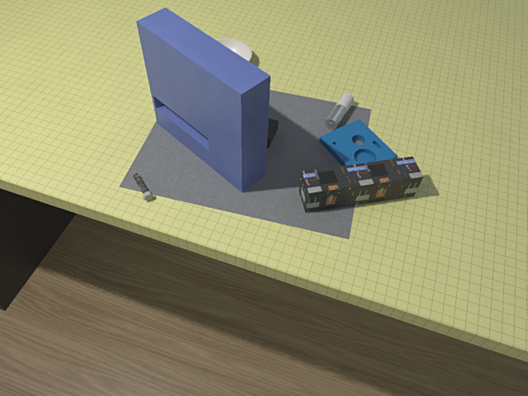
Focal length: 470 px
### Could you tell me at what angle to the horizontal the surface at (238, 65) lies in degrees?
0 deg

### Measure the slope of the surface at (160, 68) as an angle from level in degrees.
90 deg

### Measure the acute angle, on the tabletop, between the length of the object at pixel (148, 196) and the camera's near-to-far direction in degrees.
34 deg

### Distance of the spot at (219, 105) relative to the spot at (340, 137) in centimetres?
23 cm

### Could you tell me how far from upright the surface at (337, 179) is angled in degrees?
90 deg

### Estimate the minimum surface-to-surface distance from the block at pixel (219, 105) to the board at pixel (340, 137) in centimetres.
11 cm

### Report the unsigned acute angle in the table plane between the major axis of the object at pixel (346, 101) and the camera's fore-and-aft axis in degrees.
26 deg

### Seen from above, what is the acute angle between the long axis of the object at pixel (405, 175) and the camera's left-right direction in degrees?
12 deg

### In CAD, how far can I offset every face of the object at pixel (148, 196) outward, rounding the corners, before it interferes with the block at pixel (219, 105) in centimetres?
9 cm

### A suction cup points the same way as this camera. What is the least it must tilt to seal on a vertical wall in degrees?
53 deg

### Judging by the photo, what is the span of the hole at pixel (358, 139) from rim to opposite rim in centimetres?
2 cm

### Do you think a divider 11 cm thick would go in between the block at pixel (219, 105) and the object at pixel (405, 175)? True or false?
false

